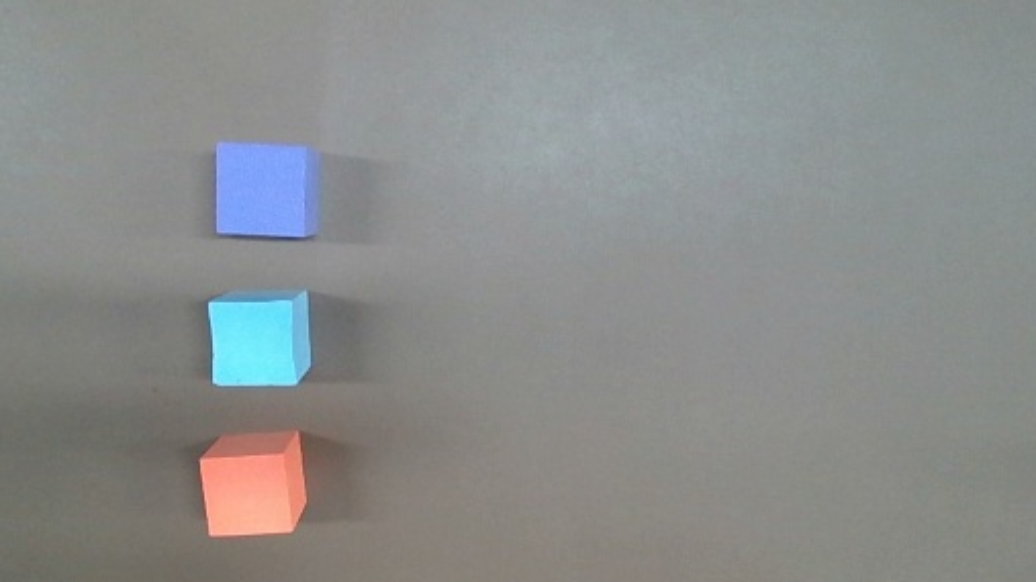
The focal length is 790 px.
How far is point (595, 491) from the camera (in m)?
0.625
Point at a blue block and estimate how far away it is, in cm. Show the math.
Location: (268, 182)
Endpoints: (268, 146), (268, 235)
Size in pixels = 235 − 146 = 89 px
Actual size ≈ 5.9 cm
Distance from the camera = focal length × actual size / size in pixels = 790 × 5.9 / 89 = 52.4 cm
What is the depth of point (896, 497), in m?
0.620
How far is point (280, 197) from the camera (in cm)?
52.6
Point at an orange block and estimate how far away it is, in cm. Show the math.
Location: (254, 489)
Endpoints: (248, 433), (257, 533)
Size in pixels = √((257 − 248)² + (533 − 433)²) = 100 px
Actual size ≈ 7.7 cm
Distance from the camera = focal length × actual size / size in pixels = 790 × 7.7 / 100 = 60.8 cm
